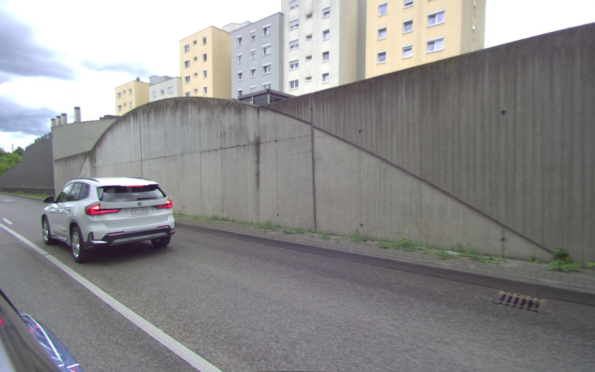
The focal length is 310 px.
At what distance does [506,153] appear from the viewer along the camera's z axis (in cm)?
484

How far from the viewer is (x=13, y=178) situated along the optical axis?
46.8 m

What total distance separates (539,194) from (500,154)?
0.77 m

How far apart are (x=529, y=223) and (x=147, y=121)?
13800mm

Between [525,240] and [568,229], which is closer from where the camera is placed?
[568,229]

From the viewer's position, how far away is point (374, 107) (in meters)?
6.33

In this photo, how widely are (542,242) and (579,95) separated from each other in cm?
206

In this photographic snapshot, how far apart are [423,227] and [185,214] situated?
4712mm

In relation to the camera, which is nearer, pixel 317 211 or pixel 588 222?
pixel 588 222

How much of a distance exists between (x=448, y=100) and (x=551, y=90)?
1.36 meters

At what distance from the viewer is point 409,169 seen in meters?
5.84

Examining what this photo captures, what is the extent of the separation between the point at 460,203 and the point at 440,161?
0.79 metres

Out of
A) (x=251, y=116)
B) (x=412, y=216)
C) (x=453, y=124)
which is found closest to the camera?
(x=453, y=124)

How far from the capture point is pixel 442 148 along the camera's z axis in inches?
214

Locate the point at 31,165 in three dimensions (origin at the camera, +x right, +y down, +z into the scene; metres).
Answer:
(-31.75, -2.36, 37.61)

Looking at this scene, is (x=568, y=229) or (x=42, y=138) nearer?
(x=568, y=229)

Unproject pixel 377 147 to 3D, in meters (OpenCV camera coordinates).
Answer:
(1.73, -0.74, 6.31)

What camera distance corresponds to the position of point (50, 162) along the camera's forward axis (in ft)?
98.2

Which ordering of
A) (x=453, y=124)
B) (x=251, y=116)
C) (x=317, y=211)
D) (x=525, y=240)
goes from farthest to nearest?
(x=251, y=116), (x=317, y=211), (x=453, y=124), (x=525, y=240)

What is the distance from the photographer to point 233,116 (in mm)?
9446

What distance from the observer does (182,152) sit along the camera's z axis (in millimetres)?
11710

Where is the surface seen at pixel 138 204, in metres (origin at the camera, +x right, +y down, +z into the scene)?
(-2.81, 0.35, 5.61)

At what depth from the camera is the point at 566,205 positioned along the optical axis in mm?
4340
